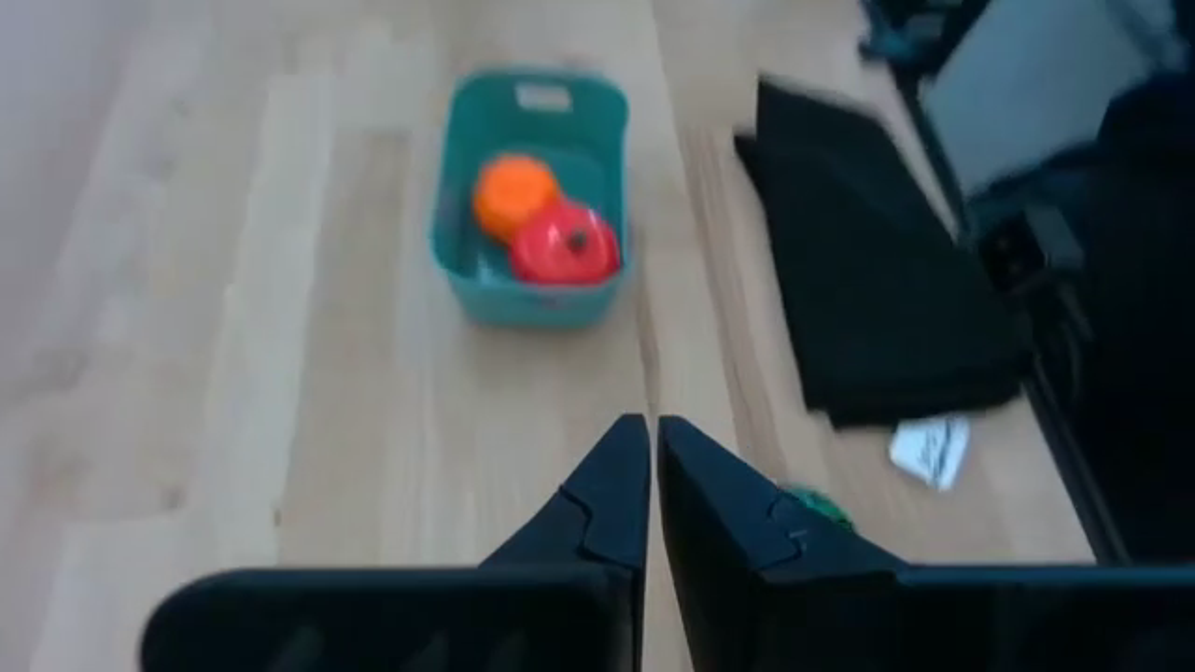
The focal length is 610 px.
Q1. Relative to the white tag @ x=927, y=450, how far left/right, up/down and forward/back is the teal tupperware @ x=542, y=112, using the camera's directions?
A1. 0.214m to the left, 0.199m up and 0.039m forward

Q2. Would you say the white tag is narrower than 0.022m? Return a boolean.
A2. false

